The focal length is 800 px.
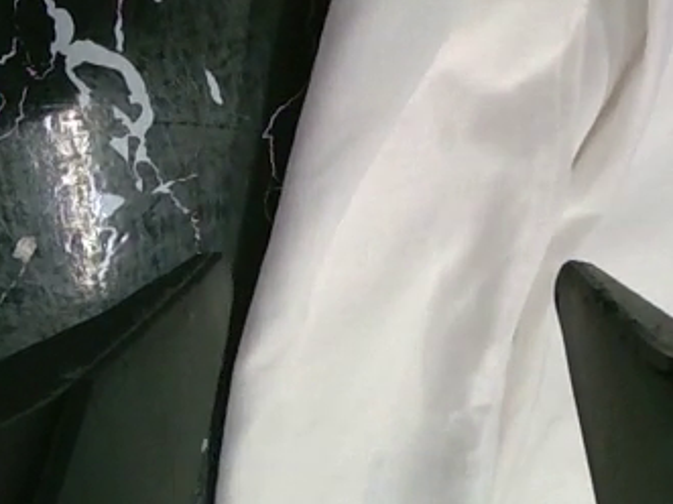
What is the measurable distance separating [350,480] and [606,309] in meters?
0.19

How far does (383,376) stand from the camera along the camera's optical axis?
0.27 metres

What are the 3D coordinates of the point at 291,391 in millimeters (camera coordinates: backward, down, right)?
(-251, 42, -13)

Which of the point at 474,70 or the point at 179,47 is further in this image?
the point at 474,70

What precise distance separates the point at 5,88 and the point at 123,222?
44mm

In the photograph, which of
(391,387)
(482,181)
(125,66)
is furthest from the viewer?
(391,387)

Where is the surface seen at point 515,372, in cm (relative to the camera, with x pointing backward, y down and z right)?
(-30.3, 4.6, 6.8)

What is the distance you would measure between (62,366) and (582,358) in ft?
0.27

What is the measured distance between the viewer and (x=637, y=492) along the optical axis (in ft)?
0.34

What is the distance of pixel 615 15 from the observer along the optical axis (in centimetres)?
24.1

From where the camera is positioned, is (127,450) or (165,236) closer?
(127,450)

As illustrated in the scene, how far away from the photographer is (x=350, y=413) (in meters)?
0.27

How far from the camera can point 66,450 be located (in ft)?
0.28

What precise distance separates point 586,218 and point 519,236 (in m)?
0.03

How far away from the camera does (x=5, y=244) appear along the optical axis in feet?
0.63

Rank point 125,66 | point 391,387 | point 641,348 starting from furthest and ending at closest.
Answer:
point 391,387
point 125,66
point 641,348

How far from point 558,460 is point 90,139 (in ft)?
0.85

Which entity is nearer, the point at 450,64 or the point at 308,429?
the point at 450,64

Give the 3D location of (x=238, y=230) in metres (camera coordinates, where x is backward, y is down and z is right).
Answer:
(-0.224, -0.006, -0.027)

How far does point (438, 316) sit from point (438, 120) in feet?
0.23

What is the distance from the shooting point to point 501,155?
0.25 meters

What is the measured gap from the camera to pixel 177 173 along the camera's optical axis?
0.21 meters

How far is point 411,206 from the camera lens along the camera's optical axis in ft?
0.79
